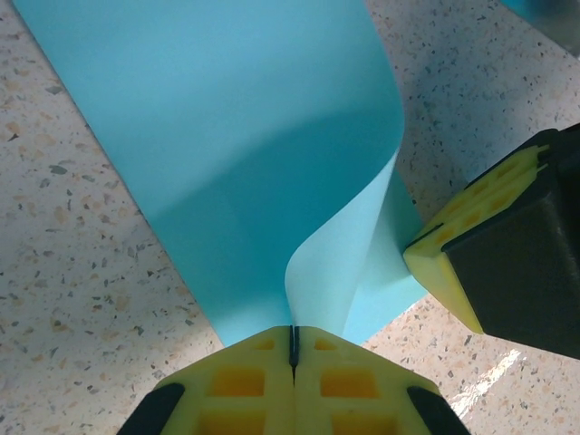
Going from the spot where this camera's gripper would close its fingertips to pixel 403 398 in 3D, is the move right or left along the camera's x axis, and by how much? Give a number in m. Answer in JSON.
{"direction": "right", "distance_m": 0.018}

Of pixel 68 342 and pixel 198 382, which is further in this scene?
pixel 68 342

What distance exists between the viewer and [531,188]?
0.100m

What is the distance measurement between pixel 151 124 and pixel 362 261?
98mm

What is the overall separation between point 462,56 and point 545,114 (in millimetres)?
58

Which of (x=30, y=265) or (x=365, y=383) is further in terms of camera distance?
(x=30, y=265)

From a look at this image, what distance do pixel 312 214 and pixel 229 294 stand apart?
45mm

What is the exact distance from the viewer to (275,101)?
138 mm

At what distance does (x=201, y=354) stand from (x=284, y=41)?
125 mm

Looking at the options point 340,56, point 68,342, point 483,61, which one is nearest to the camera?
point 68,342

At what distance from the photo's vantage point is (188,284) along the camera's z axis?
12.9 cm

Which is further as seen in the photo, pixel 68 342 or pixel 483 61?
pixel 483 61

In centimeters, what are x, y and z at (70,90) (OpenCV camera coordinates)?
(-7.4, -4.2, 11.7)

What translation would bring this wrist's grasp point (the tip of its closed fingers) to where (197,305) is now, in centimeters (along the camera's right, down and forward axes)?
(-3.6, -0.1, 3.7)

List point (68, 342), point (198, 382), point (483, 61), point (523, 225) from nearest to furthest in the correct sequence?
point (198, 382) → point (523, 225) → point (68, 342) → point (483, 61)

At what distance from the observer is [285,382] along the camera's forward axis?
2.51 inches

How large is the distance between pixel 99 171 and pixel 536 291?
14.4cm

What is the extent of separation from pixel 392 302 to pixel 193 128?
11.0cm

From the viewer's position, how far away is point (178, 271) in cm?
12.8

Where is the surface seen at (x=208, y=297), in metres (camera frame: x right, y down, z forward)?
(-0.030, 0.030, 0.131)

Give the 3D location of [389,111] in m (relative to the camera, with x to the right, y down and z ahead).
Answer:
(0.043, -0.046, 0.153)

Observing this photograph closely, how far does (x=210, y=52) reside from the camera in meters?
0.131

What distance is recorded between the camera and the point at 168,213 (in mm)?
127

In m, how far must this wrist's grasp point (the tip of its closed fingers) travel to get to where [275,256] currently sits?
0.050

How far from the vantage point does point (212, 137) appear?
0.430 ft

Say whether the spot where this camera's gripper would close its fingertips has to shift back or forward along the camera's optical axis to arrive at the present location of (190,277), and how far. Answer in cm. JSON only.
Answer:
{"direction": "forward", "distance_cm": 3.6}

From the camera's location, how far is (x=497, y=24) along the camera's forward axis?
171 mm
